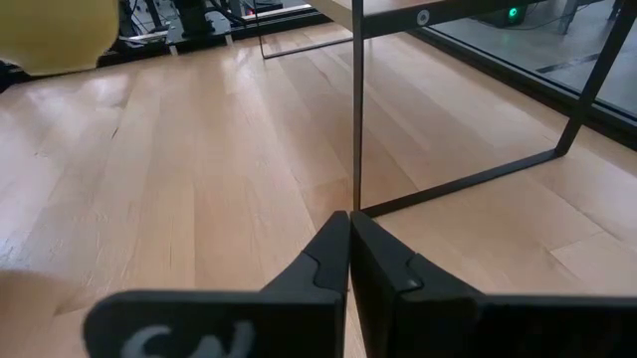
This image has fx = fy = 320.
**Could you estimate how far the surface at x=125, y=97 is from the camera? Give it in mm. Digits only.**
487

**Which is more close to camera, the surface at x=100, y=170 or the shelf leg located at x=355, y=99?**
shelf leg located at x=355, y=99

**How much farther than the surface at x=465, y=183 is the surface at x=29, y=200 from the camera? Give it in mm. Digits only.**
44

